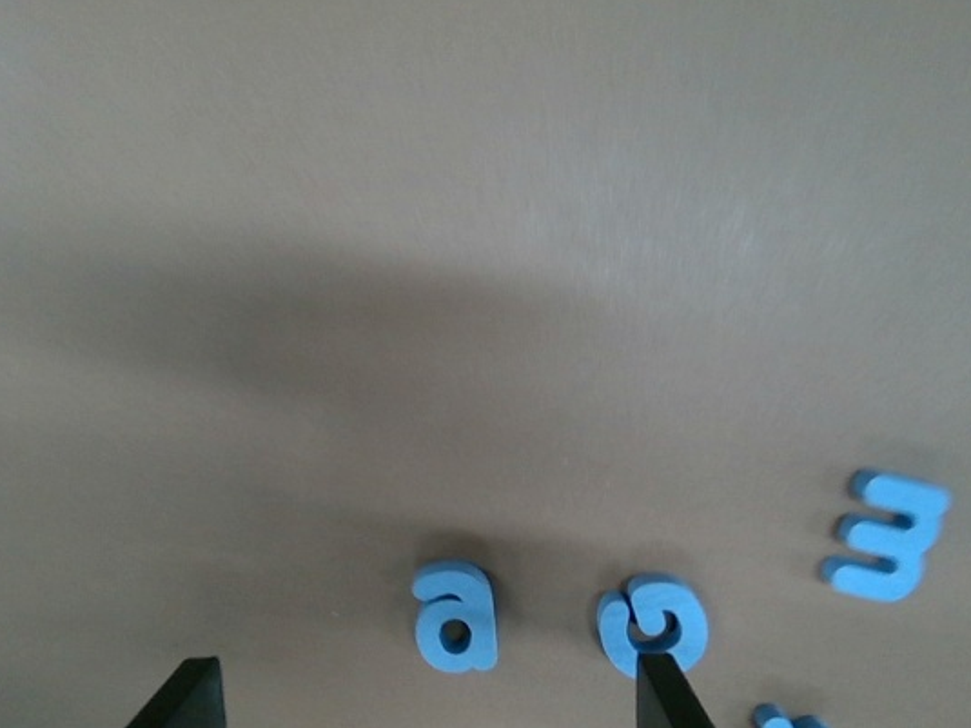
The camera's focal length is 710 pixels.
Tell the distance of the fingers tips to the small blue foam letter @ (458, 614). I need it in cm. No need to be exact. 4
